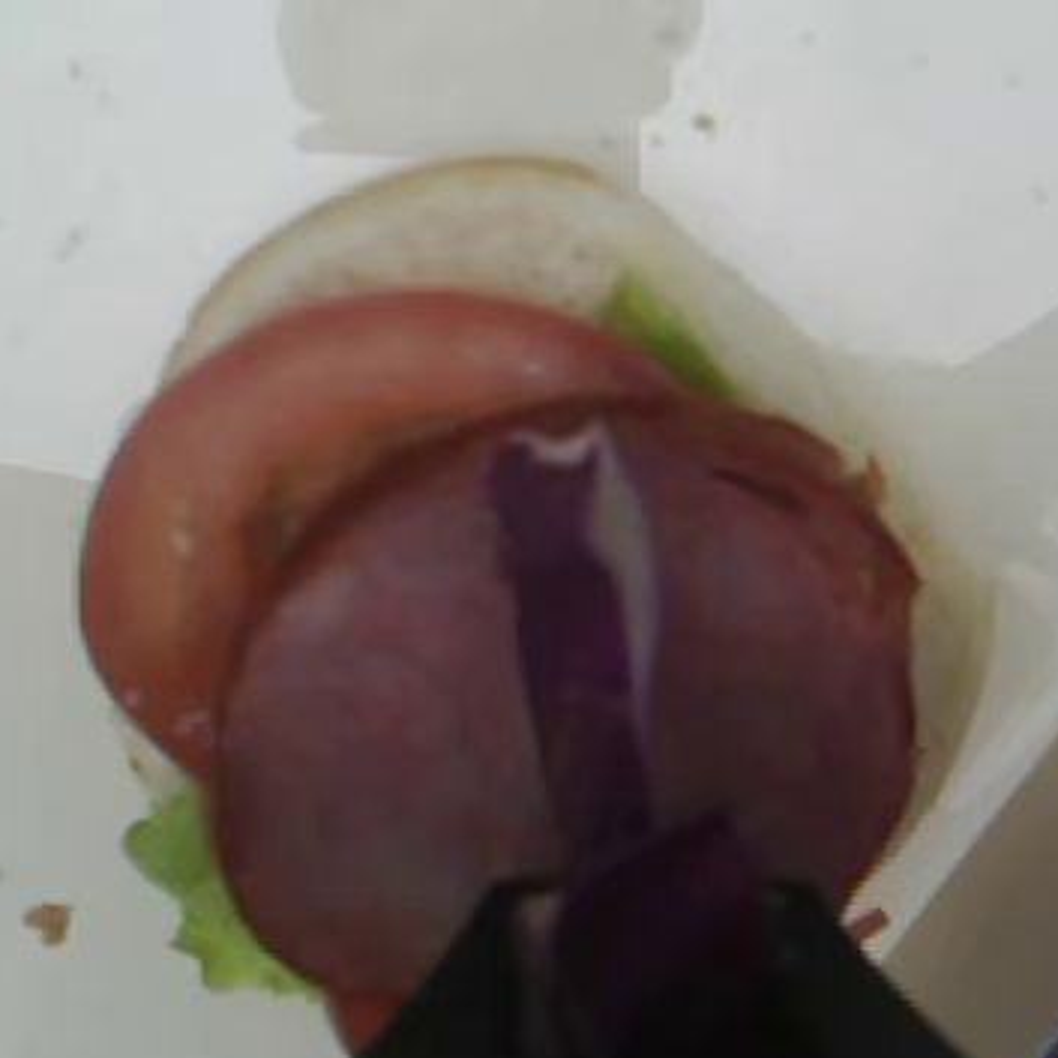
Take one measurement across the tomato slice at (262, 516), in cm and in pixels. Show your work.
Actual size ≈ 4.9 cm
Endpoints: (94, 655), (522, 303)
Size in the image = √((522 - 94)² + (655 - 303)²) = 554 px
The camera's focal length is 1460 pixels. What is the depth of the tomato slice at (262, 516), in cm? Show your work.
Distance from the camera = focal length · actual size / size in the image = 1460 · 4.9 / 554 = 12.9 cm
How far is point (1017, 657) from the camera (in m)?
0.169
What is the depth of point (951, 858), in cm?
17.8
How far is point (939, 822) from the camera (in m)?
0.176
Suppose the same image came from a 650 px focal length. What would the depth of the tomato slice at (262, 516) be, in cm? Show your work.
Distance from the camera = focal length · actual size / size in the image = 650 · 4.9 / 554 = 5.7 cm
